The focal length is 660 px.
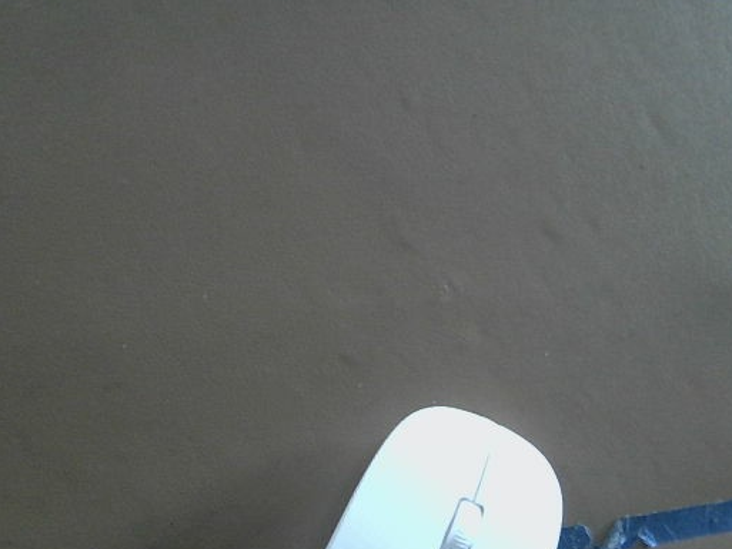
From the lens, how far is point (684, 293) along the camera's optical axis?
19.0 centimetres

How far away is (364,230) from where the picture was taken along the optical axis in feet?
0.597

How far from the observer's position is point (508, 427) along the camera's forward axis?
187 mm

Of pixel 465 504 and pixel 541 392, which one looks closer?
pixel 465 504

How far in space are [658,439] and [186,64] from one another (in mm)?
169

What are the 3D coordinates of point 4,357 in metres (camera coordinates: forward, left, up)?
(0.176, 0.094, -0.022)

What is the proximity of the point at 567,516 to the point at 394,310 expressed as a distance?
80mm

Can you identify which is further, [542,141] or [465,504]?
[542,141]

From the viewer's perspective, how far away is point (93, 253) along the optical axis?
0.177 m

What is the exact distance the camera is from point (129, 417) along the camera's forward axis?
179mm

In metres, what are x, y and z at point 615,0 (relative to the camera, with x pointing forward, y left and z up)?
(0.185, -0.069, 0.076)

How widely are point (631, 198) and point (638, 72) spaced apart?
3.5 cm

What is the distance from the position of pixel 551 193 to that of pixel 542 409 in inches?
2.43

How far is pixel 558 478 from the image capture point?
189 mm

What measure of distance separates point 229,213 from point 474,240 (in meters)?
0.067

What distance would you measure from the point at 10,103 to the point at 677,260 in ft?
0.607

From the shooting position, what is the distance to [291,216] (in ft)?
0.591

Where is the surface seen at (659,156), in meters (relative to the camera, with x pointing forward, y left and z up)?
(0.187, -0.083, 0.034)

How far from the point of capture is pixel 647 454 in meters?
0.191

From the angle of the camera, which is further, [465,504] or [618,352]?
[618,352]

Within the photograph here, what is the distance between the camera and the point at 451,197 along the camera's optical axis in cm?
18.3
